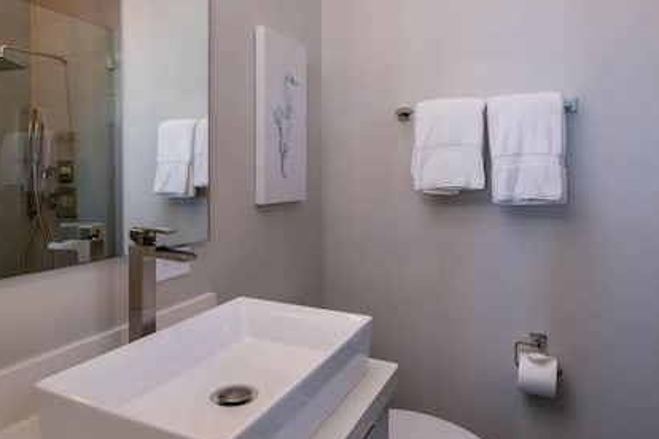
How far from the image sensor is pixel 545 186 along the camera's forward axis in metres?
1.54

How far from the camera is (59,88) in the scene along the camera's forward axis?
0.91 meters

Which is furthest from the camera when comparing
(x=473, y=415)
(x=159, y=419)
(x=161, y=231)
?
(x=473, y=415)

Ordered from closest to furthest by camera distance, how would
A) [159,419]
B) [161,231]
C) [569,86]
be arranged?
1. [159,419]
2. [161,231]
3. [569,86]

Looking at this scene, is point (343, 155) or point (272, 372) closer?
point (272, 372)

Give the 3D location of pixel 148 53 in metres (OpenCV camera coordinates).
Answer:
(-0.48, -0.45, 1.11)

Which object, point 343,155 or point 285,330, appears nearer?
point 285,330

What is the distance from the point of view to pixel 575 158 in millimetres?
1626

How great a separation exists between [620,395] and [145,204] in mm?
1761

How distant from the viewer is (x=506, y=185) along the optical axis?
1.60 meters

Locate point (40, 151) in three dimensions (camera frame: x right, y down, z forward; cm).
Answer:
(-61, -15, 89)

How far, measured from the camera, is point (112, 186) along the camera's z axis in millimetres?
1053

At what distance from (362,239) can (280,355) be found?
96 centimetres

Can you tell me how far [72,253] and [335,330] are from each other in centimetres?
63

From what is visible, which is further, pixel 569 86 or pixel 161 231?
pixel 569 86

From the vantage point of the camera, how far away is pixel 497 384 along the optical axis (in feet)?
5.98

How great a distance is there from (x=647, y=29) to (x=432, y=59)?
75cm

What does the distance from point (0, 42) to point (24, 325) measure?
565 millimetres

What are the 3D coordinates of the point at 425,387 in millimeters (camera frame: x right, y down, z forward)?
(414, 713, 1965)

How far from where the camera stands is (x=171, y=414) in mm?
882

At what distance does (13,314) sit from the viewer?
2.84ft

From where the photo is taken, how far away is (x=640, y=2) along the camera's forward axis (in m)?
1.48

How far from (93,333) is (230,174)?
0.63 metres
